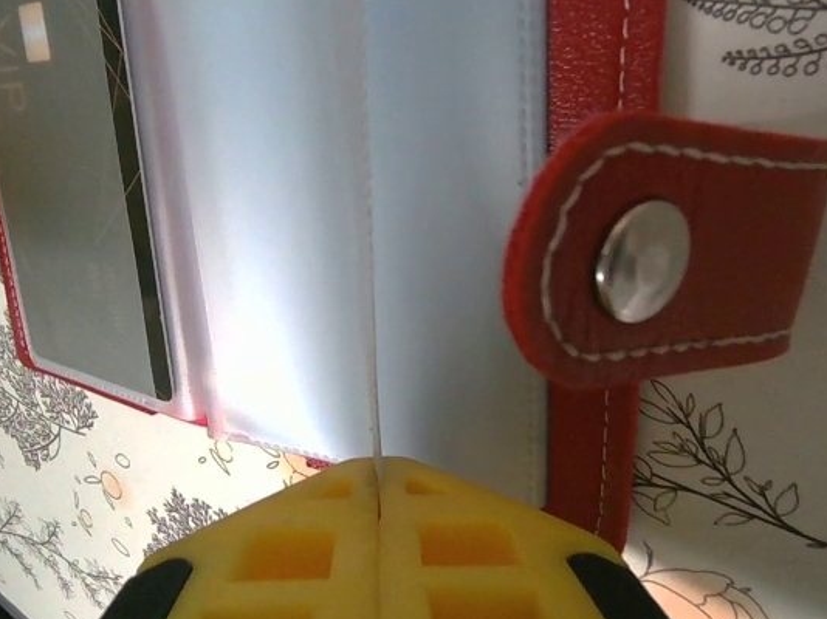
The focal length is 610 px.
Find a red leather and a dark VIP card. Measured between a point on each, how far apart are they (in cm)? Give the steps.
Red leather: pixel (748, 191), depth ≈ 5.1 cm
Dark VIP card: pixel (44, 33), depth ≈ 11.9 cm
Difference across the image ≈ 10.4 cm
Depth difference = 11.9 - 5.1 = 6.8 cm
Distance = √(difference across the image² + depth difference²) = √(10.4² + 6.8²) = 12.4 cm
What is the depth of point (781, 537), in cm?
7.8
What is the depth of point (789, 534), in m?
0.077
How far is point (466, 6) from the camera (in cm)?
8.1
